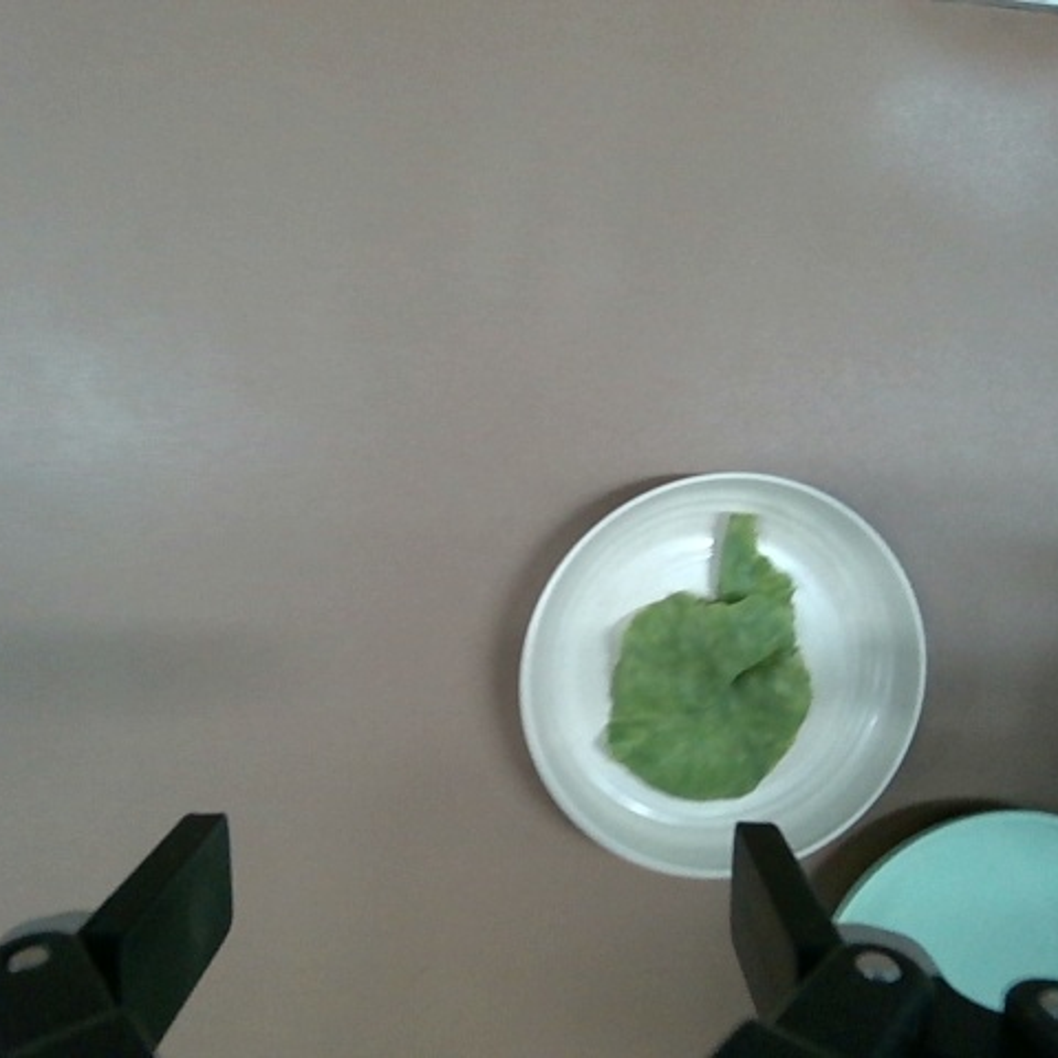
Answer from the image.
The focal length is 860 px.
* **true width of the lettuce:** 115 mm.
* **the beige plate at (x=860, y=598) to the lettuce at (x=710, y=686) dist:** 86 mm.
